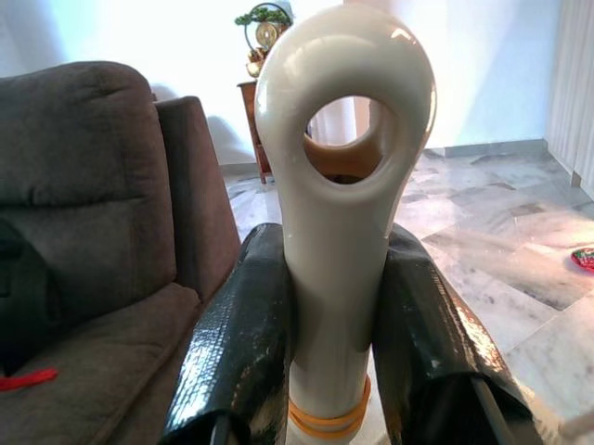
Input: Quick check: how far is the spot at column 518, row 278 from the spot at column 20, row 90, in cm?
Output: about 146.1 centimetres
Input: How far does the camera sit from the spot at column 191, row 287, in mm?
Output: about 762 millimetres
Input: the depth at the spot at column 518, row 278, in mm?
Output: about 1300 millimetres
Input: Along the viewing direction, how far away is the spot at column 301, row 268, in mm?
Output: about 70 millimetres
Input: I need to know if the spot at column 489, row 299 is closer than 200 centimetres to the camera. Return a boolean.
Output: true
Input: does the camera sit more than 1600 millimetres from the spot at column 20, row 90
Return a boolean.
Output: false
